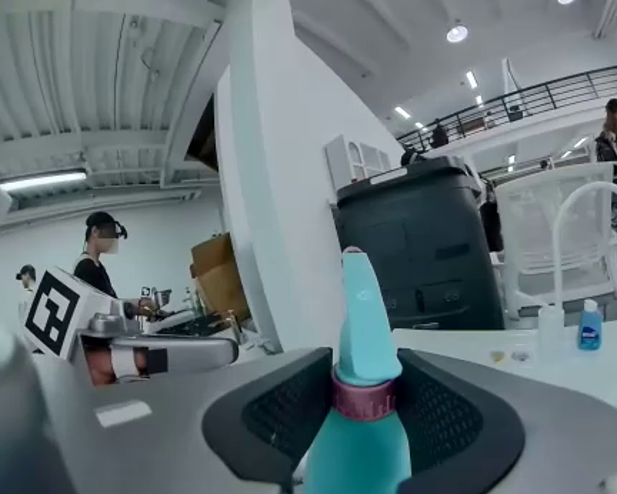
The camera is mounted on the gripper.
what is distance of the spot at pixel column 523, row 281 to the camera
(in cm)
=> 54.2 centimetres
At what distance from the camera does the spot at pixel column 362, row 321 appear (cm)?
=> 9.1 centimetres
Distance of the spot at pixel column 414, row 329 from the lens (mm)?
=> 702 millimetres
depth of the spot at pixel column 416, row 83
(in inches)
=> 168.1 inches
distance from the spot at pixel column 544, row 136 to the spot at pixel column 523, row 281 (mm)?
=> 5344 millimetres
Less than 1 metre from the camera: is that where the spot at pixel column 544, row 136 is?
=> No
